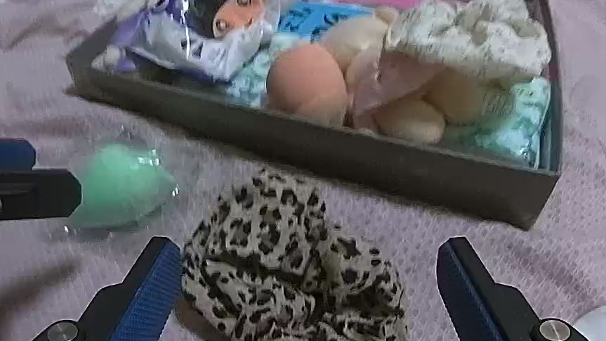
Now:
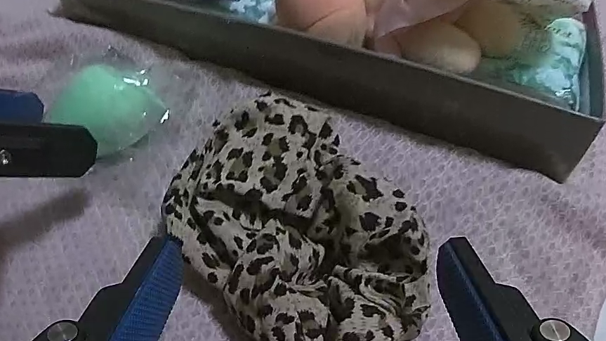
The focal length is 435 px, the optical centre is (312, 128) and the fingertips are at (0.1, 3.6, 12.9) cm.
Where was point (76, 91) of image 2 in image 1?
[96, 170]
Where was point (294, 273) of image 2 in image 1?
[289, 320]
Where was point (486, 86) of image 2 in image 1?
[450, 154]
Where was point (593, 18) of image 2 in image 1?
[557, 74]
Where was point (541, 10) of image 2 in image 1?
[496, 81]
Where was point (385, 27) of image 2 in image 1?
[361, 106]
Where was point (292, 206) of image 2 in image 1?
[286, 265]
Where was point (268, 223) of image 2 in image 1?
[266, 280]
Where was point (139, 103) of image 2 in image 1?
[152, 179]
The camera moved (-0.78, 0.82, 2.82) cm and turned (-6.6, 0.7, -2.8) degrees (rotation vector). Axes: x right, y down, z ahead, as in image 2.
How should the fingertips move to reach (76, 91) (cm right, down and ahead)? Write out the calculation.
In image 1: (96, 170)
Lens distortion: too large to triangulate
Depth ~ 16.2 cm
Right of the camera ~ -9.8 cm
Down from the camera ~ -1.6 cm
Offset = (right, down, depth) - fingertips = (-9.8, -1.6, 16.2) - (0.1, 3.6, 12.9) = (-9.9, -5.2, 3.3) cm
Would the fingertips close on that exact spot? no
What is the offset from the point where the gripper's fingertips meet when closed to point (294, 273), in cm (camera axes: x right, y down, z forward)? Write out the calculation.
In image 1: (289, 320)
Lens distortion: too large to triangulate
Depth ~ 12.7 cm
Right of the camera ~ -0.6 cm
Down from the camera ~ 4.4 cm
Offset = (right, down, depth) - fingertips = (-0.6, 4.4, 12.7) - (0.1, 3.6, 12.9) = (-0.7, 0.8, -0.2) cm
Would the fingertips close on that exact spot? yes
